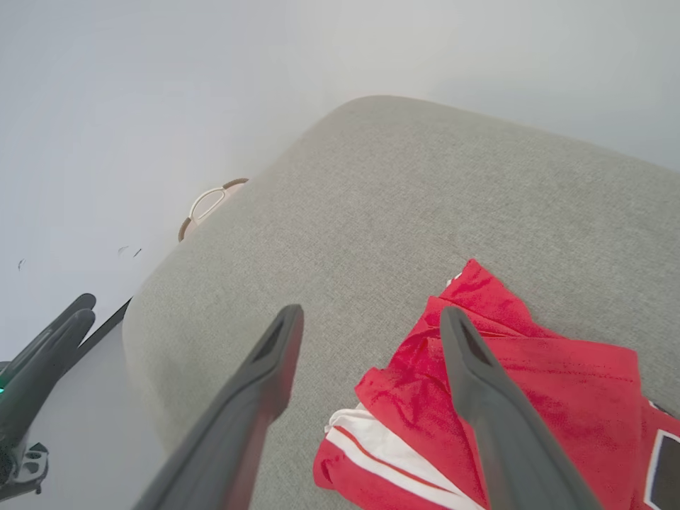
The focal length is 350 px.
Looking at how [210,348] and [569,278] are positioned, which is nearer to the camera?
[569,278]

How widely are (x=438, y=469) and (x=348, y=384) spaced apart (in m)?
0.102

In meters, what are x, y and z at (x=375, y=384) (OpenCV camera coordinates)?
(0.022, 0.082, 0.219)

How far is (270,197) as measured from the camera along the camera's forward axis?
478 millimetres

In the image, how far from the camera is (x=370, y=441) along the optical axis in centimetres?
22.5

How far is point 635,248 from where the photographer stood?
0.249m

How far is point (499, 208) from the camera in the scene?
319 millimetres

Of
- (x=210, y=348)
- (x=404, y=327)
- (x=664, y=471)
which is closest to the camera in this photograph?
(x=664, y=471)

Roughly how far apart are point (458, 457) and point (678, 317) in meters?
0.176

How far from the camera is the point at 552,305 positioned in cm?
24.6

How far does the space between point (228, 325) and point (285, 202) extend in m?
0.170

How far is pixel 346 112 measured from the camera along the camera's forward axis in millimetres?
542

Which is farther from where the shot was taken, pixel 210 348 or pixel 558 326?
pixel 210 348

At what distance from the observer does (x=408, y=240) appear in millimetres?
337

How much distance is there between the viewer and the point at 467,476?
0.617ft

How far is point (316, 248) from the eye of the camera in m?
0.381

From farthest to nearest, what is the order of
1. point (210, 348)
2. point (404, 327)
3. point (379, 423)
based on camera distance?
point (210, 348) → point (404, 327) → point (379, 423)

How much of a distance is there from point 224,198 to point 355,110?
0.543 m

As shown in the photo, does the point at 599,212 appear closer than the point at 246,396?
No

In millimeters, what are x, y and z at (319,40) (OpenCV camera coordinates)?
(-46, -492, 800)

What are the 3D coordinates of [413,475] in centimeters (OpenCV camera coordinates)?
(4.5, 13.4, 20.8)

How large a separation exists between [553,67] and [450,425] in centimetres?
51.2

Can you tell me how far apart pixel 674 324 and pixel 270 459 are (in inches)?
12.09
